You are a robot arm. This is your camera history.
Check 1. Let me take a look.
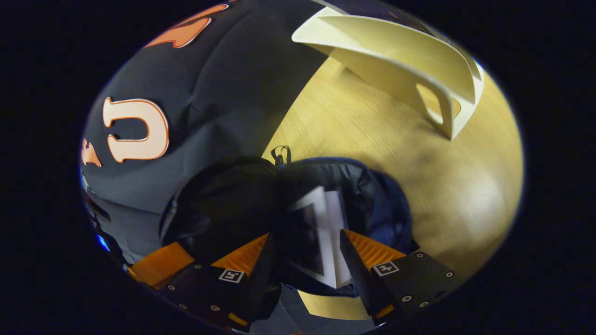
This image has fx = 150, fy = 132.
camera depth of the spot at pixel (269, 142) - 0.573 metres.
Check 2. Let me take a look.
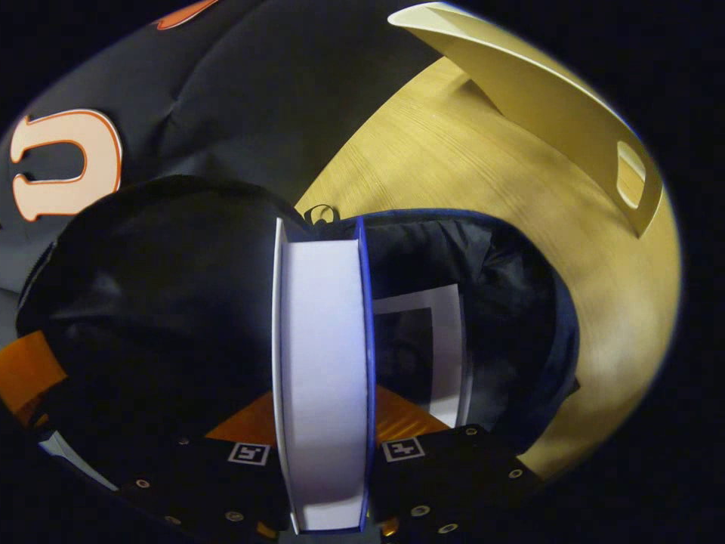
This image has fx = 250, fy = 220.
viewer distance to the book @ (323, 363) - 0.093 metres.
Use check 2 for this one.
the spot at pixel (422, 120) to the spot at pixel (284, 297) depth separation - 0.177 metres.
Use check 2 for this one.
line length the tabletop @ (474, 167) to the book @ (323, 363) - 0.261 metres.
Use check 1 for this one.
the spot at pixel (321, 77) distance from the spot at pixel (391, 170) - 0.345 metres.
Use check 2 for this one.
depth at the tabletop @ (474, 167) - 0.225 metres.
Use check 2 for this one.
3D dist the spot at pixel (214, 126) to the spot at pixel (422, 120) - 0.302 metres.
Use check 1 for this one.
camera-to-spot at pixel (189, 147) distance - 0.392 metres.
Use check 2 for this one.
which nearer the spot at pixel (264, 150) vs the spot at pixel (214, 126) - The spot at pixel (214, 126).
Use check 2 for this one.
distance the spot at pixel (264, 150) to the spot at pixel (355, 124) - 0.172 metres.
